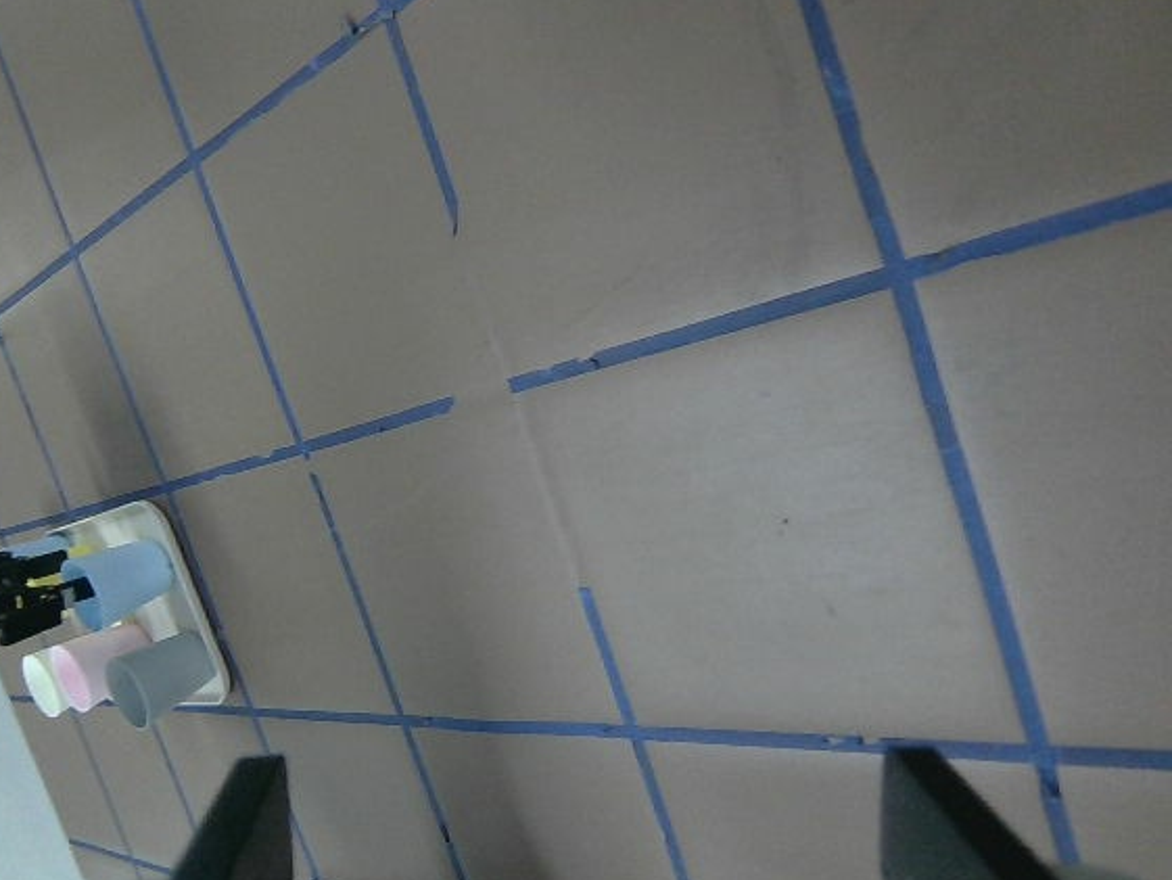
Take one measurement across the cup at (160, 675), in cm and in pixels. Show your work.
Actual size ≈ 5.7 cm
Edges: (146, 647), (174, 703)
Size in pixels = √((174 - 146)² + (703 - 647)²) = 63 px
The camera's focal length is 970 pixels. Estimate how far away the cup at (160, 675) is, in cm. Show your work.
Depth = focal length × actual size / size in pixels = 970 × 5.7 / 63 = 87.8 cm
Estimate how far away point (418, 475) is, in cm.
68.9
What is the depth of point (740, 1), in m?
0.433
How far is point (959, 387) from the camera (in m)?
0.415
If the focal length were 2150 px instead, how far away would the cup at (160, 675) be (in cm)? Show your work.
Depth = focal length × actual size / size in pixels = 2150 × 5.7 / 63 = 194.5 cm
